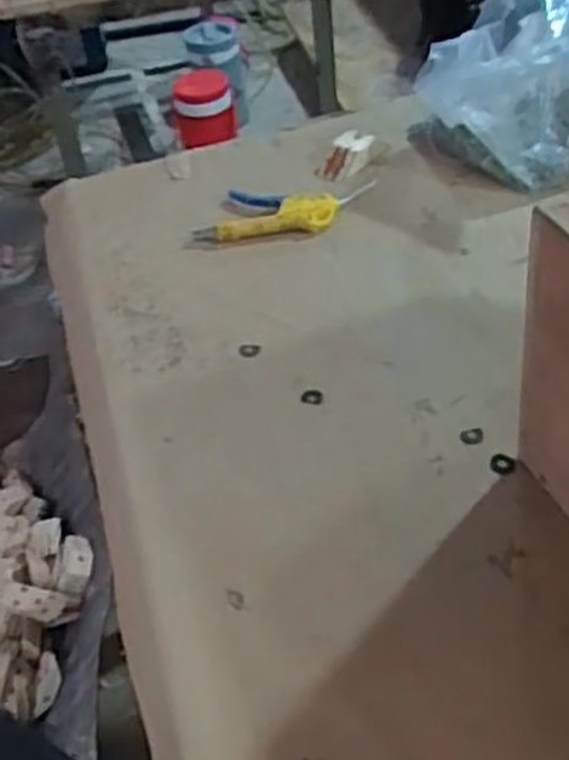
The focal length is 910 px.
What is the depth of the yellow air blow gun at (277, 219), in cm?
95.1
